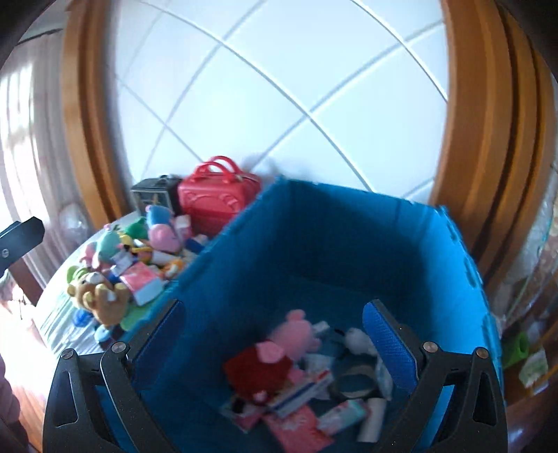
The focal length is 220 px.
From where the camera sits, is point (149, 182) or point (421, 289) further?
point (149, 182)

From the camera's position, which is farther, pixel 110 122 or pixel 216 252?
pixel 110 122

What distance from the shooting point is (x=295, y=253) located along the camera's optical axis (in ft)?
1.89

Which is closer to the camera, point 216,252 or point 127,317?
point 216,252

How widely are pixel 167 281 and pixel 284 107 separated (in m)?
0.63

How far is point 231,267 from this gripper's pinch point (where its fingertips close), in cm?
19.6

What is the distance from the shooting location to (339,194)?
46.0 centimetres

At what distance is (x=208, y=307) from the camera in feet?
0.89

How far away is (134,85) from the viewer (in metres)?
0.64

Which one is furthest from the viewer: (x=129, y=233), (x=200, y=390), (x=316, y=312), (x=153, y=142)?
(x=153, y=142)

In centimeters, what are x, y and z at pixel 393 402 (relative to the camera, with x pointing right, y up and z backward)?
(22.9, -31.9, -27.8)

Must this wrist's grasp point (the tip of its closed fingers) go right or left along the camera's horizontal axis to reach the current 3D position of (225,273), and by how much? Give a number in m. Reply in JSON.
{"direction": "left", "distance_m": 0.073}

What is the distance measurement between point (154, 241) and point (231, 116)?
1.629 ft

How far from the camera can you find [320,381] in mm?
318

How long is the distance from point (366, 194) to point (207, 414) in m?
0.54

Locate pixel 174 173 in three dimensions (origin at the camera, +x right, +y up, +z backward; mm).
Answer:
(-458, 295, -866)

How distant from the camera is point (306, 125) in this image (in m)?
0.61

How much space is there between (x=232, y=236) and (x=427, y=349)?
27.8cm

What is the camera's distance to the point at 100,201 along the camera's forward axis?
932mm

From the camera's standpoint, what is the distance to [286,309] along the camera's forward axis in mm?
525

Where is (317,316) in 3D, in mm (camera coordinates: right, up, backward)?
(103, -194, -500)

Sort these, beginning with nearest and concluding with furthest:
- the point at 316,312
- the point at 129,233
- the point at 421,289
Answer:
the point at 421,289, the point at 316,312, the point at 129,233

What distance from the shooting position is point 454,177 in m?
0.44

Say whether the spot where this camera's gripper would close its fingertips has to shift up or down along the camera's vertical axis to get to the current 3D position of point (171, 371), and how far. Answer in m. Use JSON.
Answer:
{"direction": "down", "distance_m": 0.127}

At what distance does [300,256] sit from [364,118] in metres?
0.46

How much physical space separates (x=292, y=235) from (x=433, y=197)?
45.7 cm

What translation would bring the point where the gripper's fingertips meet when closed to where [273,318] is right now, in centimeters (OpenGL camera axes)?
(-0.7, -16.0, -37.0)
